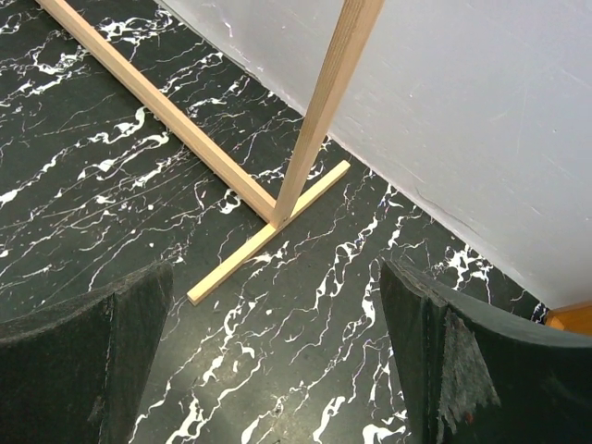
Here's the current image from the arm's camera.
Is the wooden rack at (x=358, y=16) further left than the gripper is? No
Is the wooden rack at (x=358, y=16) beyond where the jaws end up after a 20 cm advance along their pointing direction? No
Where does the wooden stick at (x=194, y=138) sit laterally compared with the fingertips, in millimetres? To be in line with the wooden stick at (x=194, y=138), the fingertips should slide 113 mm left.
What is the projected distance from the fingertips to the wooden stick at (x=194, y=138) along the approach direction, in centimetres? In the pointing direction, the distance still to close between the jaws and the wooden stick at (x=194, y=138) is 28.7 cm.
